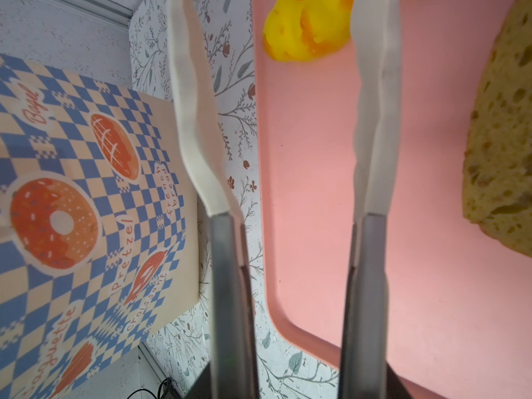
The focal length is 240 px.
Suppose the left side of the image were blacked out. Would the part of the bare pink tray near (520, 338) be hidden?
no
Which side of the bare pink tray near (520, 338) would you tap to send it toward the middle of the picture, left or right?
right
